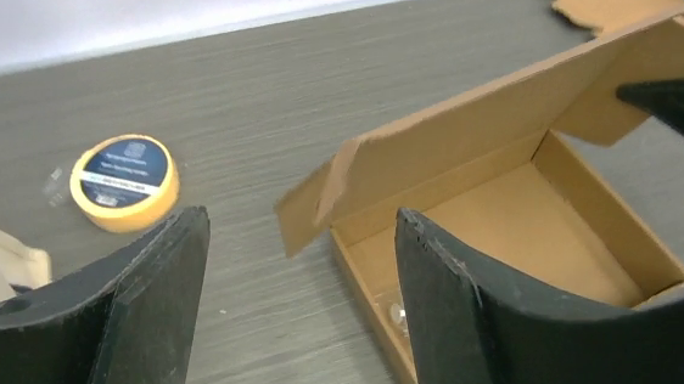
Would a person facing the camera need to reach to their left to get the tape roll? no
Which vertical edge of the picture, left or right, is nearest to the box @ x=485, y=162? right
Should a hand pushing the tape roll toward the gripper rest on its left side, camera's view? yes
